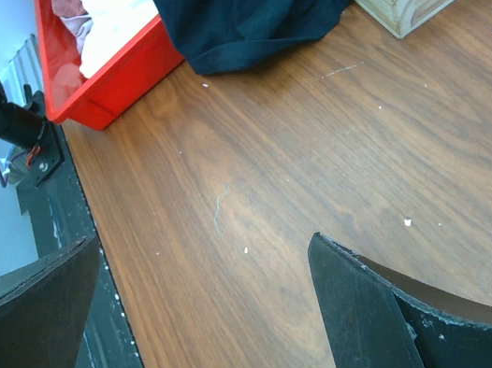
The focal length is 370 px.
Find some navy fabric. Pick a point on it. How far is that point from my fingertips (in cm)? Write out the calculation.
Where the fingertips would meet: at (203, 243), depth ≈ 14.9 cm
Navy fabric: at (227, 18), depth ≈ 36.4 cm
Forward = object depth − fingertip depth = 36.4 − 14.9 = 21.5 cm
Right of the fingertips ≈ 2.2 cm
Down from the fingertips ≈ -19.8 cm
Total distance = √(forward² + right² + down²) = √(21.5² + 2.2² + (-19.8)²) = 29.3 cm
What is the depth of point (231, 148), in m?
0.396
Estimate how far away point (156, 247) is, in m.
0.416
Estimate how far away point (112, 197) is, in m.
0.483
